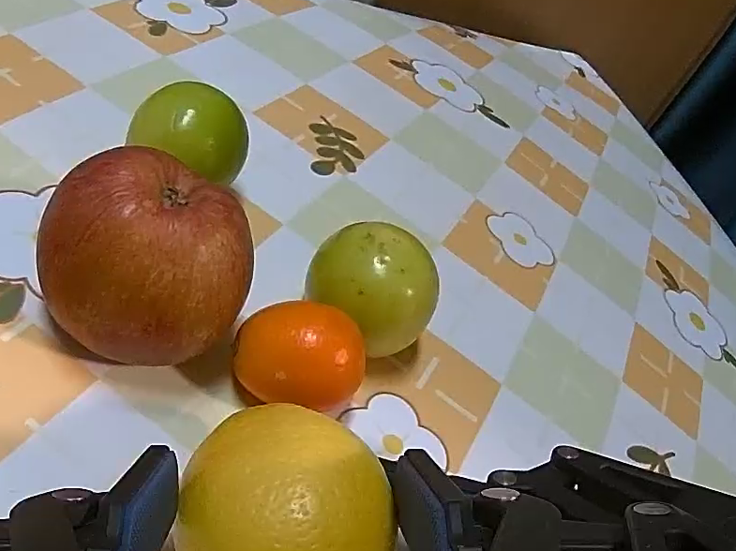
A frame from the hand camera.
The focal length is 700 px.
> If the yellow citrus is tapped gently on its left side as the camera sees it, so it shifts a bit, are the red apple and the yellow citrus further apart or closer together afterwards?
further apart
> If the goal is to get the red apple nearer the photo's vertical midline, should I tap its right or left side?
left
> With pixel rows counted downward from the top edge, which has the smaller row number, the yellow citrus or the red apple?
the red apple
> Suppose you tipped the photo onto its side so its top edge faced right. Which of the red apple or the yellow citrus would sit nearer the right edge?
the red apple
